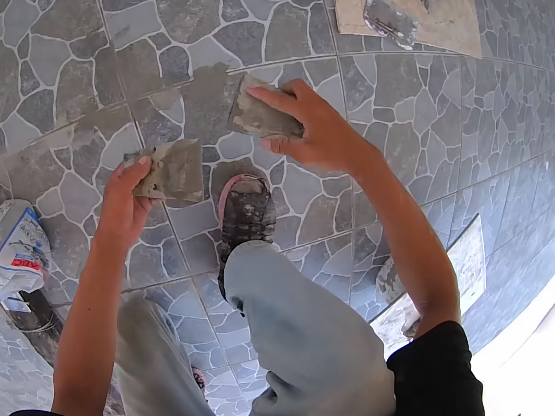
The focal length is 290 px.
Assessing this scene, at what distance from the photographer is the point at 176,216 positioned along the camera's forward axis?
1.807 feet

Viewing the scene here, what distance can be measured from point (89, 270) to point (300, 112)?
0.339m

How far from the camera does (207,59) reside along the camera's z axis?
0.438 metres

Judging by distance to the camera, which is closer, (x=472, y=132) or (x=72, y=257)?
(x=72, y=257)

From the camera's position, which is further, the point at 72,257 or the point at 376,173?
the point at 72,257

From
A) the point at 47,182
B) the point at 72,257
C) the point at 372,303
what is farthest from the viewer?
the point at 372,303

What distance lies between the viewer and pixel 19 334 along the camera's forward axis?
53.4cm

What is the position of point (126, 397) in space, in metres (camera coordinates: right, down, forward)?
(-0.258, 0.355, 0.386)

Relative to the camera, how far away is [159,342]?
467mm

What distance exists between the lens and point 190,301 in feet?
2.136

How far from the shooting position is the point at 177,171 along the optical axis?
357 mm

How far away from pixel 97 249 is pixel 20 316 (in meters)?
0.497

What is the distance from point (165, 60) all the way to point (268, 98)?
0.230 meters

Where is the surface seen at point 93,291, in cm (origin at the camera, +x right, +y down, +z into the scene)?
(-23.7, 11.2, 30.8)

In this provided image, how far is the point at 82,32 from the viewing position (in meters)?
0.344

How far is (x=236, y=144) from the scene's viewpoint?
1.723 ft

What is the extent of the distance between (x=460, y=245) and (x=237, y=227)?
512 millimetres

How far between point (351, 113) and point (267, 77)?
189 millimetres

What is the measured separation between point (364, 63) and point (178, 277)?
61.7 cm

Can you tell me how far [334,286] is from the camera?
774 millimetres

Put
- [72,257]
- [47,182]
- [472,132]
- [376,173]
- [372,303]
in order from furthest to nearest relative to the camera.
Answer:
[372,303] > [472,132] > [72,257] > [47,182] > [376,173]

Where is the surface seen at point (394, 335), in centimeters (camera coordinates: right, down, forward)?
(31.7, 31.6, 64.2)
